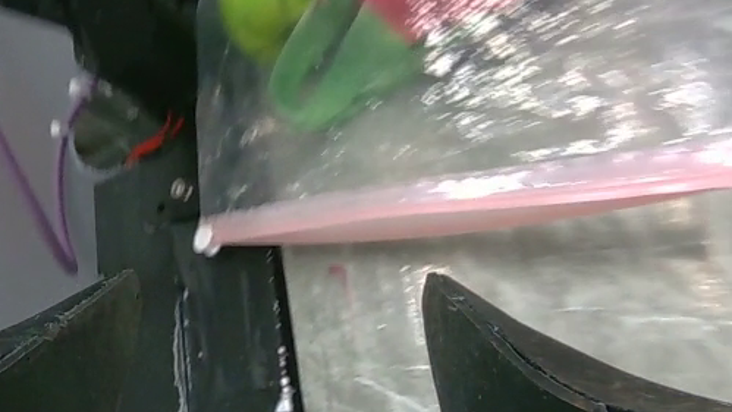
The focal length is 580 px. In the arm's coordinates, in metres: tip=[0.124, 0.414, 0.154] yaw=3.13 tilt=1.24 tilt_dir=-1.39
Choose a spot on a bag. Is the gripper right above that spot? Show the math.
Bag: pixel (495, 112)
Spot straight below the gripper: (433, 338)
Error right in the image ≈ 0.039 m
Error up in the image ≈ 0.106 m
Image right, in the arm's axes = (cos(yaw), sin(yaw)) = (cos(3.13), sin(3.13)) = (-1.000, 0.012)
Image up, in the arm's axes = (-sin(yaw), cos(yaw)) = (-0.012, -1.000)
Move = error right · image right + error up · image up = 0.039 · (-1.000, 0.012) + 0.106 · (-0.012, -1.000) = (-0.040, -0.106) m
Target = tip + move = (0.124, 0.414) + (-0.040, -0.106) = (0.084, 0.308) m
Distance to move = √((-0.040)² + (-0.106)²) = 0.113 m
Lined up (within 0.02 m)? 0.113 ≥ 0.02, so no
